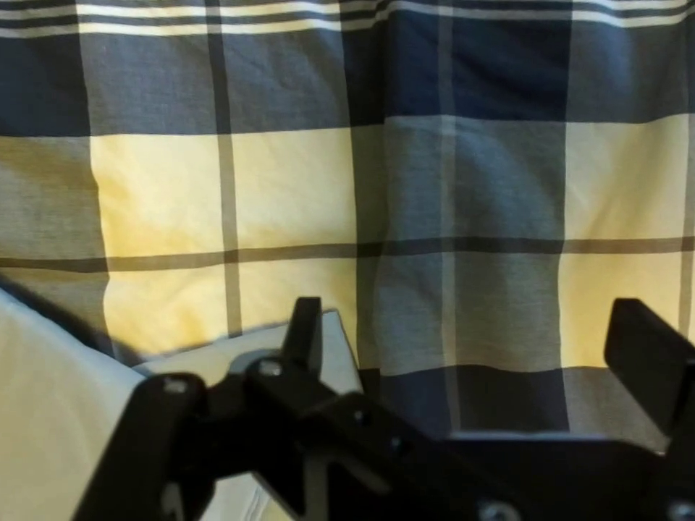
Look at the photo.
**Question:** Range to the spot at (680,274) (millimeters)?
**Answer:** 329

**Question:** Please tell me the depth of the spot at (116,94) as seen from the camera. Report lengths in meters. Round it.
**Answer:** 0.33

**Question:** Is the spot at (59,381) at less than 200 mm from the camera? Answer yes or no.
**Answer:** No

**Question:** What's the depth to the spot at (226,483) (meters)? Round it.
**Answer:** 0.32

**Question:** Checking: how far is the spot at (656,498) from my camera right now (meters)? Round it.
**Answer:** 0.07

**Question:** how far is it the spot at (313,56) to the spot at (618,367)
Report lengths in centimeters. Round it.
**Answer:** 26

